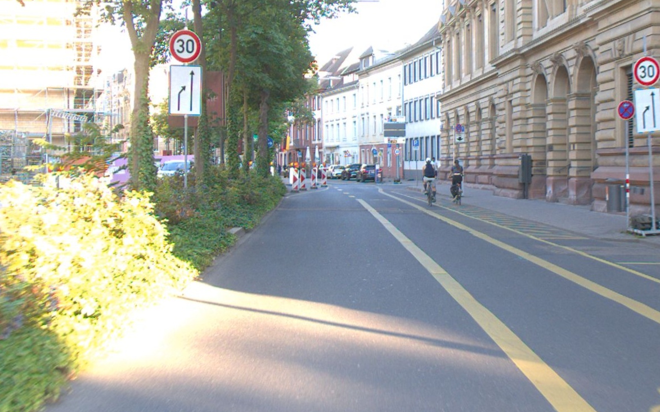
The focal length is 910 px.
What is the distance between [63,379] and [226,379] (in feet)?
3.65

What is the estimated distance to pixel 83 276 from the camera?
707 cm

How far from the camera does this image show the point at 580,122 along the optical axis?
29.5 metres

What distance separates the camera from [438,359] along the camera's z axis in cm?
716

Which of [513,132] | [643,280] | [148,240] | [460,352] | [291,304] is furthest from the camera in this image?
[513,132]

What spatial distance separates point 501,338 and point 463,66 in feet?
156

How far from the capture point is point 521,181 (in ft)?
118

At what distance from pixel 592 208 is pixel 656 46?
226 inches

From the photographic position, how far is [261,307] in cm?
964

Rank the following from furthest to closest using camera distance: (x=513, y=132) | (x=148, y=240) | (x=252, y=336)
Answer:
(x=513, y=132) > (x=148, y=240) > (x=252, y=336)

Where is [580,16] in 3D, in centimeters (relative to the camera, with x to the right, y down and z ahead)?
(783, -565, 2762)

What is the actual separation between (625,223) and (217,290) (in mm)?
13389

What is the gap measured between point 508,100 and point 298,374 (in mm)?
33221

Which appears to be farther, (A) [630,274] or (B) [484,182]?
(B) [484,182]

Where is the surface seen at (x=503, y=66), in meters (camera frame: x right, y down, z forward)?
(7.58, -5.82, 39.13)

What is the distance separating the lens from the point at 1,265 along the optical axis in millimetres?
7253

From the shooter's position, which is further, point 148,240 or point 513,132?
point 513,132

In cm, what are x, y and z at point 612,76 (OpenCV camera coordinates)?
(802, -350, 2512)

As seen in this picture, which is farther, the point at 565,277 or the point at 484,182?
the point at 484,182

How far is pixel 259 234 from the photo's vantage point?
61.3 ft

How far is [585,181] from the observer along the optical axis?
96.8 ft

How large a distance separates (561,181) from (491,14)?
1622cm

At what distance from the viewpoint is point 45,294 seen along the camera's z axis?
7.01 meters
